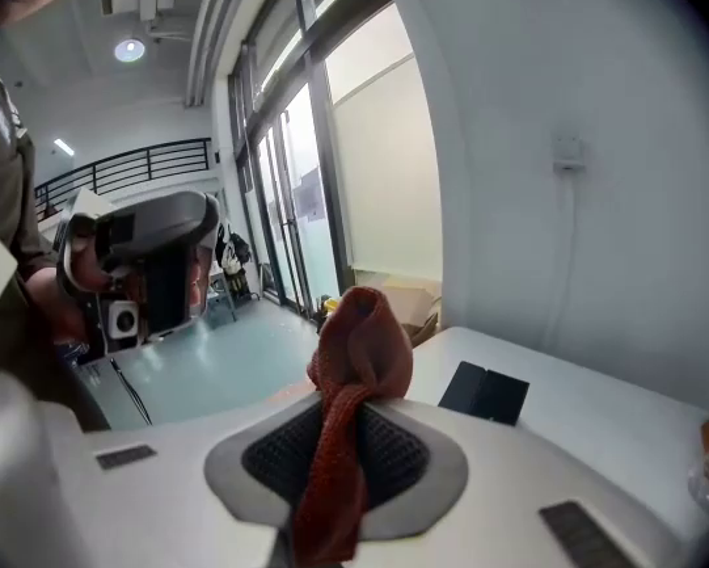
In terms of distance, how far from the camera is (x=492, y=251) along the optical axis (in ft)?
1.701

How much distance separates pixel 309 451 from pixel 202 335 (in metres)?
2.948

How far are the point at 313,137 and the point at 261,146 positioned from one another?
1.262 m

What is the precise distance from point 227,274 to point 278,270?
35.93 inches

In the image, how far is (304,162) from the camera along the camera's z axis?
5.017ft

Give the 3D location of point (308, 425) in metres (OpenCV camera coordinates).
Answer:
(-0.020, 0.066, 0.078)

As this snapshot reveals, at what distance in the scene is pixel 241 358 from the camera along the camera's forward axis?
1690 millimetres

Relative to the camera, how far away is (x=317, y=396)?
0.296 ft

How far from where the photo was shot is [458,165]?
1.658 ft

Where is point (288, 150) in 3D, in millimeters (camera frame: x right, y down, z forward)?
(-610, -1311, 1655)

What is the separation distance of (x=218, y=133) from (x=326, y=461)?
4.358 m

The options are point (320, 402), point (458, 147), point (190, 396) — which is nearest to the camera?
point (320, 402)

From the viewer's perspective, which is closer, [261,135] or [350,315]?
[350,315]

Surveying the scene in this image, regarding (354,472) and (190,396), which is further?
(190,396)

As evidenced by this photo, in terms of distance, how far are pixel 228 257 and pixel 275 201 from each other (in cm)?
140.1

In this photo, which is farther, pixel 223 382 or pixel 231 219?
pixel 231 219

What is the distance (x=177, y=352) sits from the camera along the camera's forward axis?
1.791 metres

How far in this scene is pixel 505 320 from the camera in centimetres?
53.3

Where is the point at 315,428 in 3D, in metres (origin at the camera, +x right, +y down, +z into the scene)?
(-0.018, 0.072, 0.083)

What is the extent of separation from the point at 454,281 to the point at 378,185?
0.789 m

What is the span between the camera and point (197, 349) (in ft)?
6.064

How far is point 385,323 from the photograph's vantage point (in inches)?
3.95

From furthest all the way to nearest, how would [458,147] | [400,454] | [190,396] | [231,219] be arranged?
[231,219] > [190,396] > [458,147] > [400,454]
